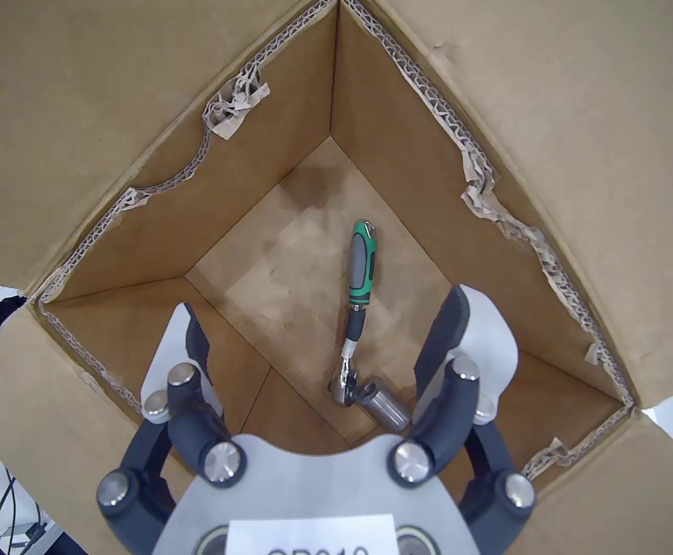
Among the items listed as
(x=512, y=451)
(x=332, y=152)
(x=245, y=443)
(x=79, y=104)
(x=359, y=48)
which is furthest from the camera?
(x=332, y=152)

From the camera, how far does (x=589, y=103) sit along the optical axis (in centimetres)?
9.9

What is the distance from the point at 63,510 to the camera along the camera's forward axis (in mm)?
147

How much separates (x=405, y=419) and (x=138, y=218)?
0.298 meters

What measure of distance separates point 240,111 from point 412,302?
0.804 feet

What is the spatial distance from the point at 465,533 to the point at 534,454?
0.597ft

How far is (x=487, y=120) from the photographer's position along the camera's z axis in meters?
0.113

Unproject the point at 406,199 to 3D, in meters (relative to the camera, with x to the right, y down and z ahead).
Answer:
(0.070, -0.070, 0.224)

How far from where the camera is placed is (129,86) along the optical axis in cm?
9.7

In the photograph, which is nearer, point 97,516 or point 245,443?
point 245,443

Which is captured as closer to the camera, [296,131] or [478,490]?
[478,490]

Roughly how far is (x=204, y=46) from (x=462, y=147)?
0.407 feet

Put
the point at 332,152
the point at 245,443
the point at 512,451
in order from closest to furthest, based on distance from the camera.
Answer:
the point at 245,443, the point at 512,451, the point at 332,152

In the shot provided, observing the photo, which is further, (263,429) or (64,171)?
(263,429)

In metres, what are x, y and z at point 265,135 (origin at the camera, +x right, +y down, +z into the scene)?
(-0.043, -0.099, 0.171)

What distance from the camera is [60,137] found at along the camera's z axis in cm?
9.6

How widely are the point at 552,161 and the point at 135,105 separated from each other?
188 mm

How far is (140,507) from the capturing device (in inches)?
2.39

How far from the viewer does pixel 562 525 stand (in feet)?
0.463

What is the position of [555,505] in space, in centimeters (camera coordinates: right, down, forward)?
(14.6, 14.3, 14.9)

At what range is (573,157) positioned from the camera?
0.108 m

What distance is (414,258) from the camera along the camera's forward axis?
0.285 meters

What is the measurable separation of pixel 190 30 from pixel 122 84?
3.5cm
